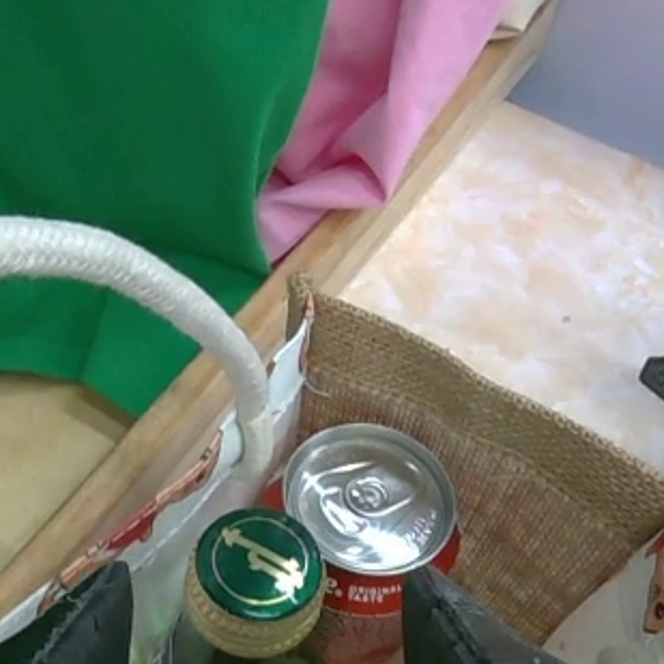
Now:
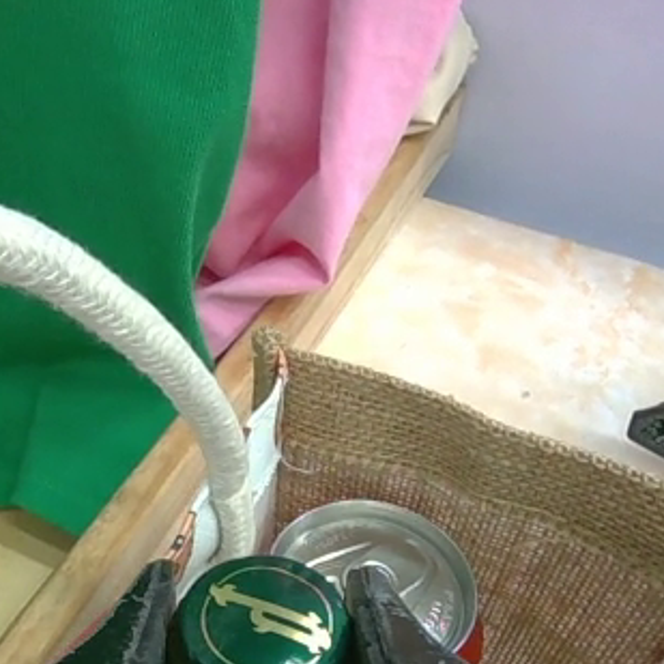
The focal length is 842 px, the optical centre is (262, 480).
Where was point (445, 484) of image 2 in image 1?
[440, 419]
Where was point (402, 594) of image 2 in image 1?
[393, 511]
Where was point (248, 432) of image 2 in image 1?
[272, 368]
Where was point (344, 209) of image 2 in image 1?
[409, 132]
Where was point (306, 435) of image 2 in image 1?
[327, 364]
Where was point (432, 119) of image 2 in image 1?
[520, 25]
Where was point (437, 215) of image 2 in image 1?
[515, 123]
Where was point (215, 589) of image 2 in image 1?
moved
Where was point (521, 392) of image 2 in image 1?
[562, 316]
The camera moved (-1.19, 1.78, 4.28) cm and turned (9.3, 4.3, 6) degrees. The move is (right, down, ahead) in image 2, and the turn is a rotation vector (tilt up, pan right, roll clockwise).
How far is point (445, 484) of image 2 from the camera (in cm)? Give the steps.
In image 1: (440, 419)
Lens distortion: small
Without the rotation = (440, 419) rotated by (-9.3, -4.3, -6) degrees = (375, 541)
Shift in x = 375 − 445 = -70 px
Pixels from centre = 375 − 262 = 113 px
Depth = (focal length × move right − pixels from centre × move ahead) / shift = (842 × (-1.19) − 113 × 4.28) / (-70) = (-1001.98 − 483.64) / (-70) = -1485.62 / (-70) = 21.2 cm
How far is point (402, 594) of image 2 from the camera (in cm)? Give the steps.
In image 1: (393, 511)
Lens distortion: small
Without the rotation = (393, 511) rotated by (-9.3, -4.3, -6) degrees = (340, 638)
Shift in x = 340 − 402 = -62 px
Pixels from centre = 340 − 262 = 78 px
Depth = (focal length × move right − pixels from centre × move ahead) / shift = (842 × (-1.19) − 78 × 4.28) / (-62) = (-1001.98 − 333.84) / (-62) = -1335.82 / (-62) = 21.5 cm
